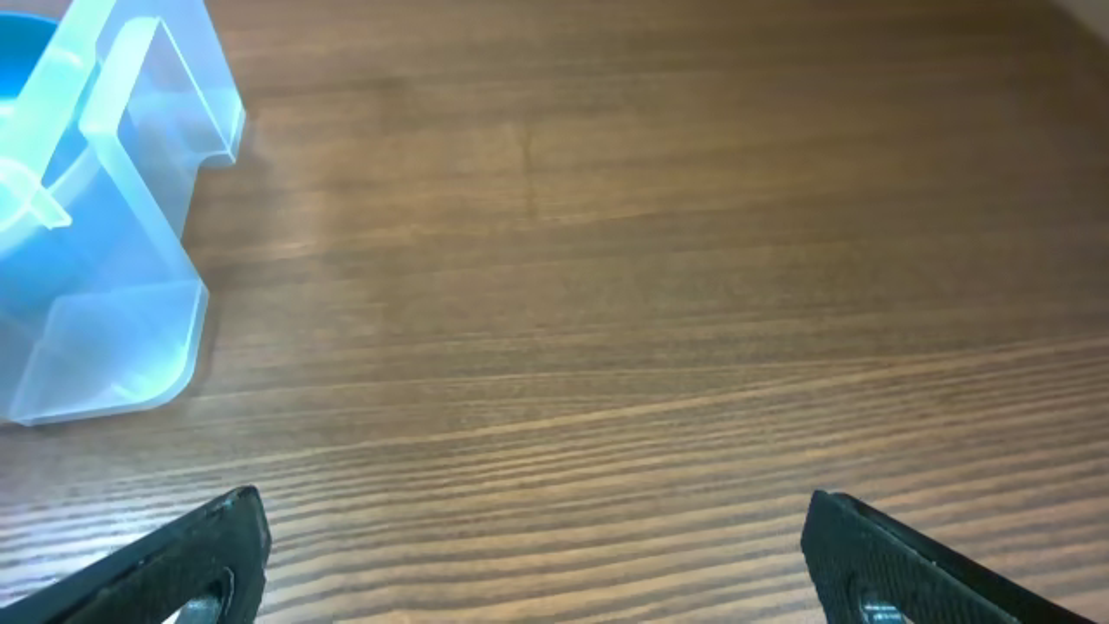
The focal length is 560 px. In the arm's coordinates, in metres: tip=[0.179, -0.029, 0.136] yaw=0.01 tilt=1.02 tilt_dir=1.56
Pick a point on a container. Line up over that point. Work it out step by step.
Container: at (122, 104)
Where the gripper would land: (537, 612)
Offset right in the image ≈ -0.178 m
Offset up in the image ≈ 0.175 m
Image right, in the arm's axes = (cos(yaw), sin(yaw)) = (cos(0.01), sin(0.01)) = (1.000, 0.010)
Image up, in the arm's axes = (-sin(yaw), cos(yaw)) = (-0.010, 1.000)
Move = offset right × image right + offset up × image up = -0.178 × (1.000, 0.010) + 0.175 × (-0.010, 1.000) = (-0.180, 0.173) m
Target = tip + move = (0.179, -0.029) + (-0.180, 0.173) = (-0.001, 0.144) m
Distance to move = √((-0.180)² + 0.173²) = 0.250 m
Already lined up (within 0.02 m)? 0.250 ≥ 0.02, so no
